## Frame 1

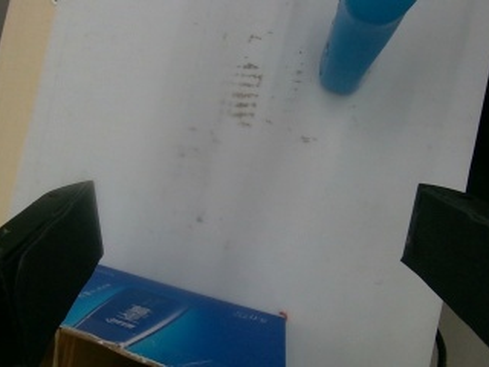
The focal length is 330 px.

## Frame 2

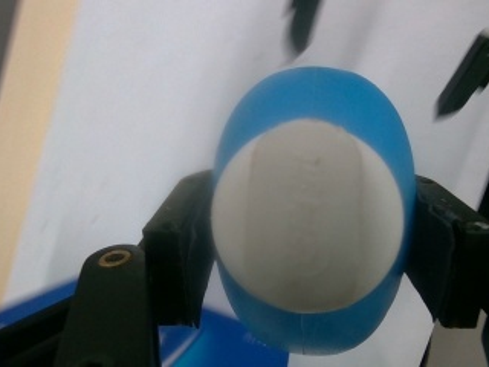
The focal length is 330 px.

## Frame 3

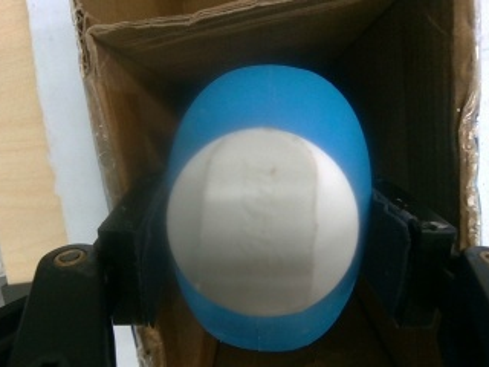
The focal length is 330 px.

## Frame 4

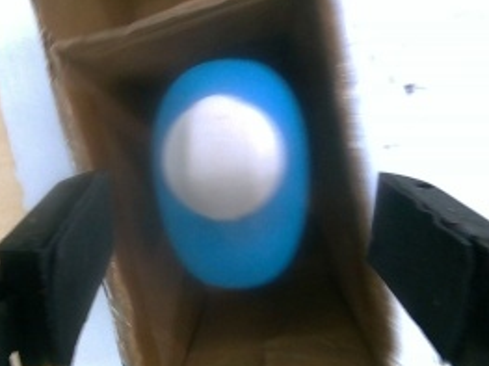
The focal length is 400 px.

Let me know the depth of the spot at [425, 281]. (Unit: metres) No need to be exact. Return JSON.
{"answer_m": 0.09}
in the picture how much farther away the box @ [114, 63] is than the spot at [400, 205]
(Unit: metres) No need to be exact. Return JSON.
{"answer_m": 0.07}
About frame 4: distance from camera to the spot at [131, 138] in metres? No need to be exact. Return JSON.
{"answer_m": 0.19}
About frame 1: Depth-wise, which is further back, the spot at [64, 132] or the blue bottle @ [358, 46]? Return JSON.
{"answer": "spot at [64, 132]"}
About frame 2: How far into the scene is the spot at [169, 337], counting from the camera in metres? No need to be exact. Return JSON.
{"answer_m": 0.32}
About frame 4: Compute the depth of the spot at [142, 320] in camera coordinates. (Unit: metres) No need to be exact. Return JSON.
{"answer_m": 0.16}
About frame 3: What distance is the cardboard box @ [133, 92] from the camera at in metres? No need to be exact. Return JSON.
{"answer_m": 0.11}
